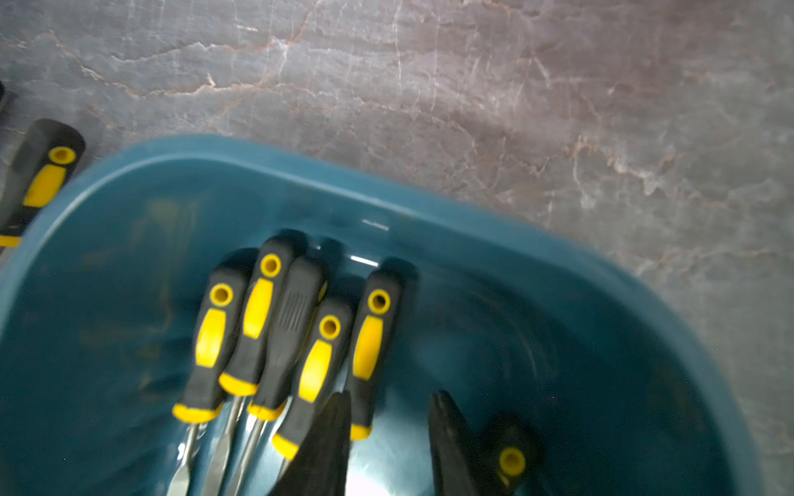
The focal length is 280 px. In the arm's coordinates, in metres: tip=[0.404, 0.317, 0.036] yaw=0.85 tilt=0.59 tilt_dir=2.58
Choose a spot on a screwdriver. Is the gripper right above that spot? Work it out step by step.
Screwdriver: at (279, 331)
Where the gripper would land: (395, 385)
Offset right in the image ≈ -0.044 m
Offset up in the image ≈ 0.021 m
Image right, in the arm's axes = (cos(yaw), sin(yaw)) = (cos(0.85), sin(0.85)) = (0.660, 0.751)
Image up, in the arm's axes = (-sin(yaw), cos(yaw)) = (-0.751, 0.660)
Move = offset right · image right + offset up · image up = -0.044 · (0.660, 0.751) + 0.021 · (-0.751, 0.660) = (-0.045, -0.019) m
Goal = tip + move = (0.404, 0.317) + (-0.045, -0.019) = (0.359, 0.298) m
Length of the move = √((-0.045)² + (-0.019)²) = 0.049 m
Lined up (within 0.02 m)? 0.049 ≥ 0.02, so no
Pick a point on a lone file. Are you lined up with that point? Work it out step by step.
Lone file: at (511, 461)
Where the gripper would land: (395, 385)
Offset right in the image ≈ 0.040 m
Offset up in the image ≈ -0.017 m
Image right, in the arm's axes = (cos(yaw), sin(yaw)) = (cos(0.85), sin(0.85)) = (0.660, 0.751)
Image up, in the arm's axes = (-sin(yaw), cos(yaw)) = (-0.751, 0.660)
Move = offset right · image right + offset up · image up = 0.040 · (0.660, 0.751) + (-0.017) · (-0.751, 0.660) = (0.039, 0.019) m
Goal = tip + move = (0.404, 0.317) + (0.039, 0.019) = (0.443, 0.336) m
Length of the move = √(0.039² + 0.019²) = 0.043 m
Lined up (within 0.02 m)? 0.043 ≥ 0.02, so no
